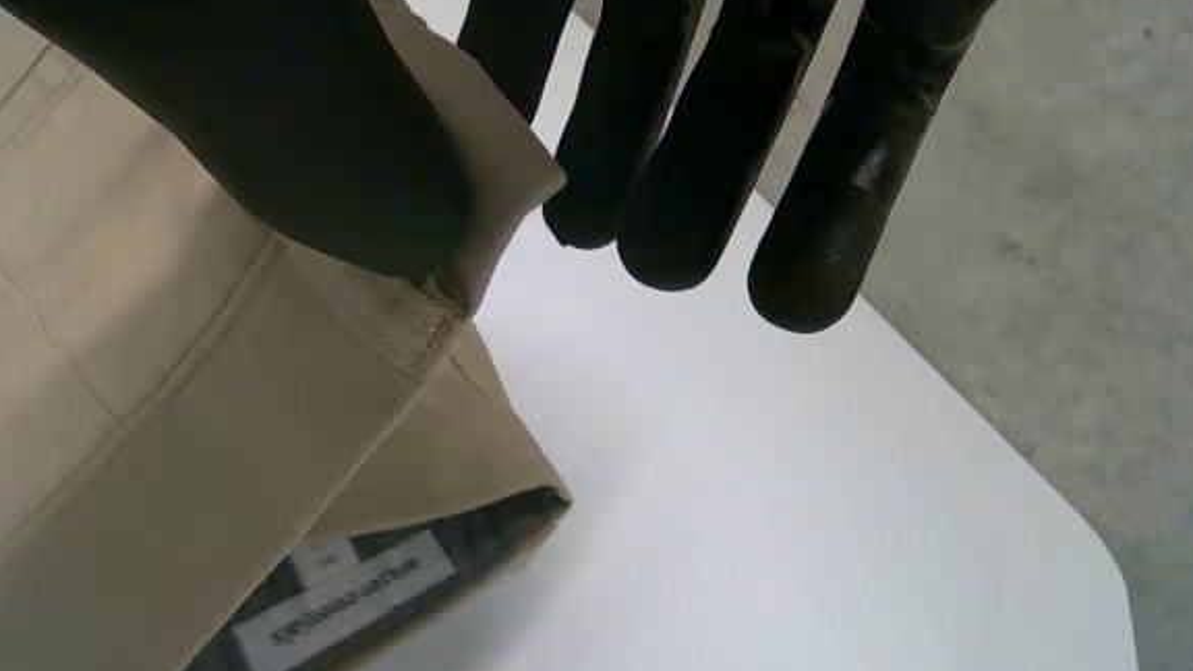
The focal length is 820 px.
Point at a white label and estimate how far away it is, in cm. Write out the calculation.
Location: (295, 630)
Edges: (333, 581), (358, 631)
Size in pixels = √((358 - 333)² + (631 - 581)²) = 56 px
Actual size ≈ 1.6 cm
Distance from the camera = focal length · actual size / size in pixels = 820 · 1.6 / 56 = 23.4 cm
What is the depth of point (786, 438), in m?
0.448
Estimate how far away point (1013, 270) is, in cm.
61.7
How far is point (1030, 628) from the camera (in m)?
0.470
